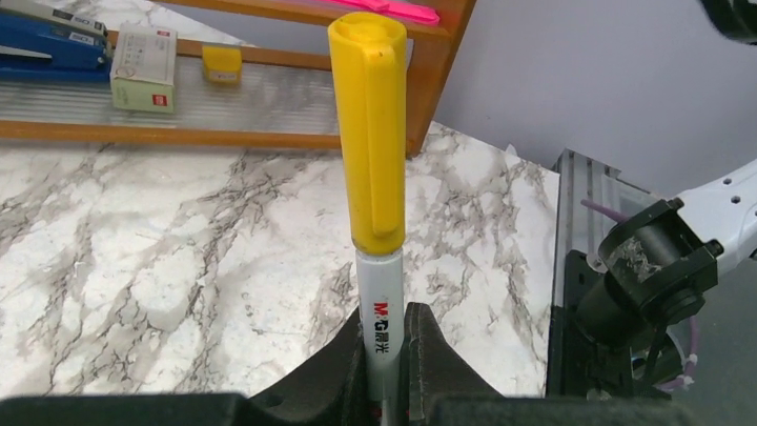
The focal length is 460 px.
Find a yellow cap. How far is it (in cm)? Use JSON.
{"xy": [368, 36], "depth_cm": 6.8}
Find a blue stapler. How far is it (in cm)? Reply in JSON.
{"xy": [31, 41], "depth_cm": 42.8}
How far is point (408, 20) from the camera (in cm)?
44.8
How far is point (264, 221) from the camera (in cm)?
43.5
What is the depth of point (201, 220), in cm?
41.3
